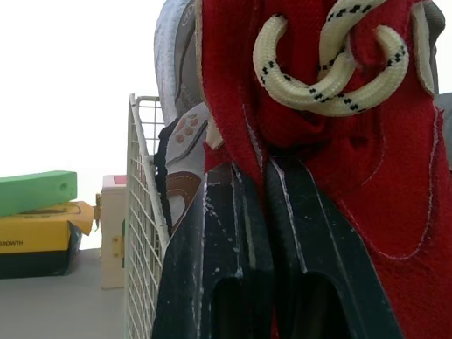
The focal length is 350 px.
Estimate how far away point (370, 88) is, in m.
0.07
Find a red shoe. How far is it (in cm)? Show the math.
Position in the image: (369, 143)
Edges: (206, 155), (441, 137)
Size in the image = sqrt((441 - 206)^2 + (155 - 137)^2) = 236 px
Actual size: about 6.8 cm
Depth = focal length * actual size / size in the image = 350 * 6.8 / 236 = 10.1 cm
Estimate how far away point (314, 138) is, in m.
0.09
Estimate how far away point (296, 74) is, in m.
0.08
